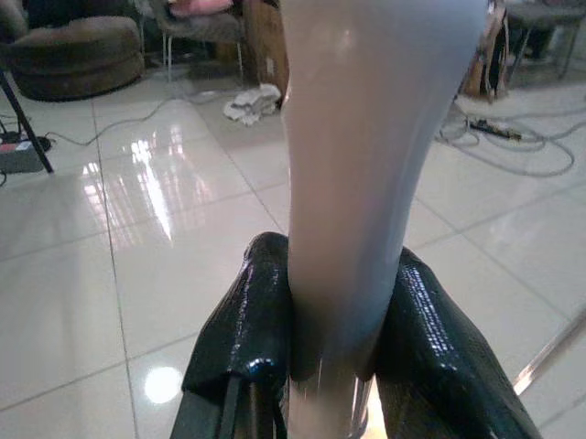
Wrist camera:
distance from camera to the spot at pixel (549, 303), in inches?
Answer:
Approximately 37.7 inches.
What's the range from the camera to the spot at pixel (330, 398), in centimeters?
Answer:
Approximately 7.8 centimeters.
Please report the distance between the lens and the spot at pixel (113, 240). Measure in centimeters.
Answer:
Approximately 112.4 centimeters.
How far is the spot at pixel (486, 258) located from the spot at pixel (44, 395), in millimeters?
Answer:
Approximately 1165 millimeters.
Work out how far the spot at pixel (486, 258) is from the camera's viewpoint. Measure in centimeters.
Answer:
Approximately 107.9 centimeters.
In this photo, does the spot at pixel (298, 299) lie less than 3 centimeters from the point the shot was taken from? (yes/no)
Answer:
No.
